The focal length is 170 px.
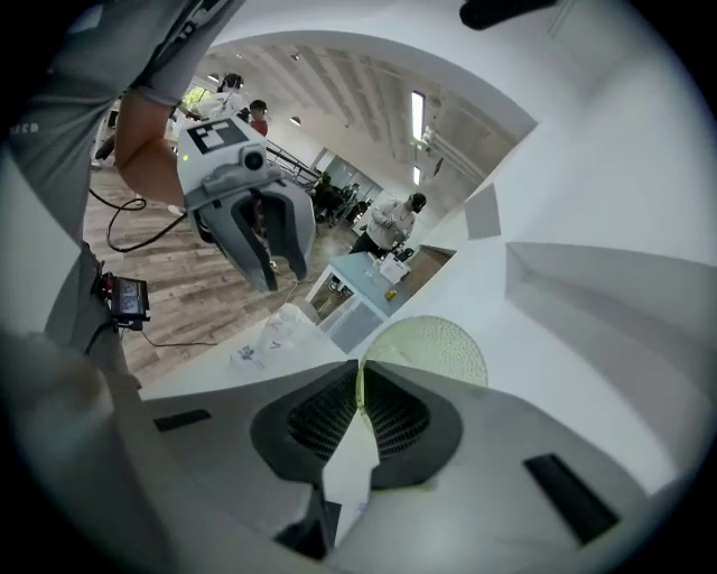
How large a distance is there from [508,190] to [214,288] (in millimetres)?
1874

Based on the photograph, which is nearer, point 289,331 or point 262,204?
point 262,204

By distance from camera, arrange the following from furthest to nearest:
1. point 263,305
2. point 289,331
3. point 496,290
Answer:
point 263,305, point 496,290, point 289,331

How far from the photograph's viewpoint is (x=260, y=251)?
0.333ft

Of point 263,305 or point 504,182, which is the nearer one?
point 504,182

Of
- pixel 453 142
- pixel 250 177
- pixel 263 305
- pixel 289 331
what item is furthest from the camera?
pixel 453 142

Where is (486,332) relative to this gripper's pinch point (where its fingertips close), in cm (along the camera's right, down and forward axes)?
(44.5, 11.9, 38.8)

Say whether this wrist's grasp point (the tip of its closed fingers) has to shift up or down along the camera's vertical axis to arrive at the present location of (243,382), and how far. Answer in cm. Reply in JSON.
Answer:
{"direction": "down", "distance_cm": 18.0}

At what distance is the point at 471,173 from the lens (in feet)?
6.60

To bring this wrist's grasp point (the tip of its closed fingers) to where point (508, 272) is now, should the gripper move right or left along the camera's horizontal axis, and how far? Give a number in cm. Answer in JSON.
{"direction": "right", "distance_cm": 53.3}

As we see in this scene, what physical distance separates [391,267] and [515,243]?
4.331 feet

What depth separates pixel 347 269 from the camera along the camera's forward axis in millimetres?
1324

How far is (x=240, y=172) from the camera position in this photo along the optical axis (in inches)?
4.60

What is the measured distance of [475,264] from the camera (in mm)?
544

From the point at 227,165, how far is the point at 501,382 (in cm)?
62.7

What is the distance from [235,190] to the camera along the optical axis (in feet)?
0.38

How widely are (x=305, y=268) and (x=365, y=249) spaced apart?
2.10 m

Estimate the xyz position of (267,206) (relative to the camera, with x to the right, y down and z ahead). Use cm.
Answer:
(-8.7, -7.1, 13.9)

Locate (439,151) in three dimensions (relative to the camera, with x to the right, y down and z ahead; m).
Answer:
(1.268, -2.091, 2.158)

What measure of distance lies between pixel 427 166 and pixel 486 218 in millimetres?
3471

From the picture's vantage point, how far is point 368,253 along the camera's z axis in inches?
80.98

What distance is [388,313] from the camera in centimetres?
120.9

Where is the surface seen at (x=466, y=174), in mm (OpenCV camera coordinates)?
(1676, -1711, 2140)

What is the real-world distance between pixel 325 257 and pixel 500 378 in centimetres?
296.4

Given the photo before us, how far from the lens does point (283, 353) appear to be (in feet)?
1.39

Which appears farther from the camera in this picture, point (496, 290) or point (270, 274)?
point (496, 290)

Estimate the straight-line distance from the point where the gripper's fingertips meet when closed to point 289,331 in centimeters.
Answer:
33.6
